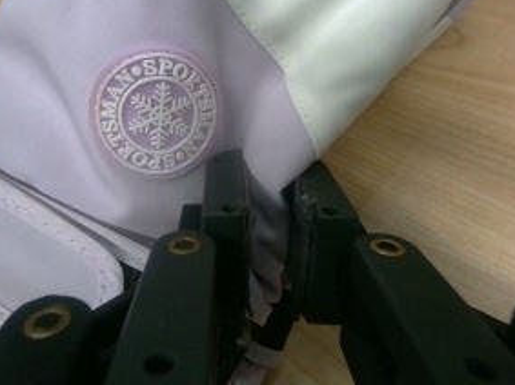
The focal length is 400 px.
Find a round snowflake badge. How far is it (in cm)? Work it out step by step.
Position in the image: (155, 113)
Endpoints: (112, 69), (198, 155)
Size in pixels = √((198 − 112)² + (155 − 69)²) = 122 px
True size ≈ 2.5 cm
Distance from the camera = focal length × true size ÷ size in pixels = 400 × 2.5 ÷ 122 = 8.2 cm
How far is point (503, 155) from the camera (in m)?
0.133
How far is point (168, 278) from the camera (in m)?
0.060
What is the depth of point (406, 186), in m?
0.136
